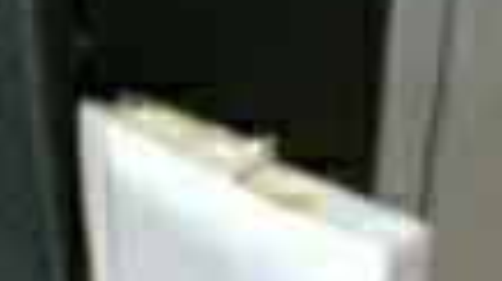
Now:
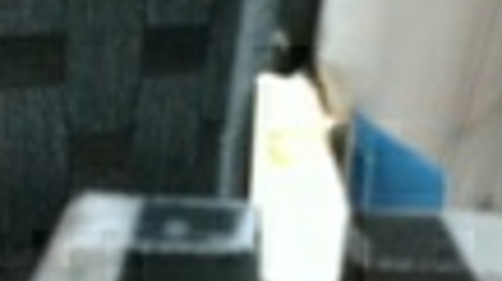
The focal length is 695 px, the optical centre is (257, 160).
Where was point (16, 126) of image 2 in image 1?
out of view
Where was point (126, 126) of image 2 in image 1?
out of view
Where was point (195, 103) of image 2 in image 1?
out of view
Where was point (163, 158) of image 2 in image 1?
out of view
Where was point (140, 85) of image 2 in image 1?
out of view
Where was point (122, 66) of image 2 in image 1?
out of view
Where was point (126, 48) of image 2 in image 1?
out of view
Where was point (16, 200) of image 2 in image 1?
out of view
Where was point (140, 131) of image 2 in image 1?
out of view
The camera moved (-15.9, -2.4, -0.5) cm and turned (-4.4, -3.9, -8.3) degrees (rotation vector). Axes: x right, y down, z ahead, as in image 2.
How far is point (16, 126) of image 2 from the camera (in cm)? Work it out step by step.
Same point in image 1: out of view, so can't triangulate
Depth by eye ≈ 34.8 cm
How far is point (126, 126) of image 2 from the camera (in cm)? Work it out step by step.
Same point in image 1: out of view, so can't triangulate
Depth by eye ≈ 37.5 cm
